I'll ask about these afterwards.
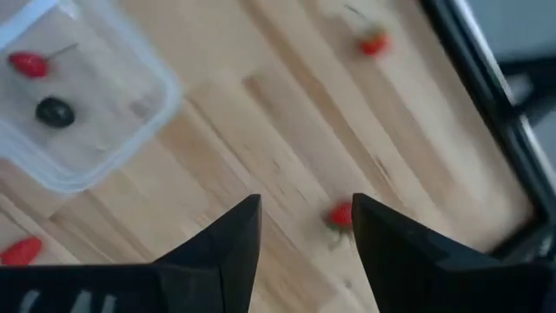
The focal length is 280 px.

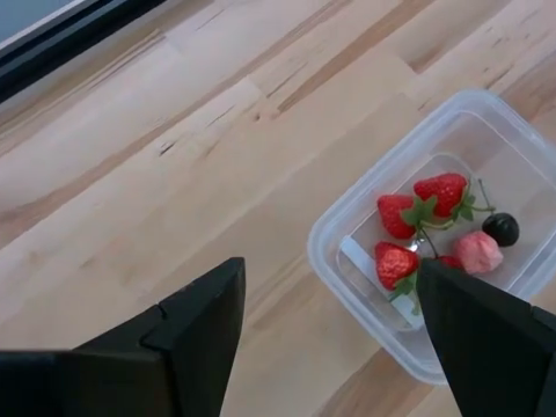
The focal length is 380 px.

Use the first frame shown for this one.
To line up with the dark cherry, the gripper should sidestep left.
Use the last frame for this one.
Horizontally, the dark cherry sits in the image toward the right.
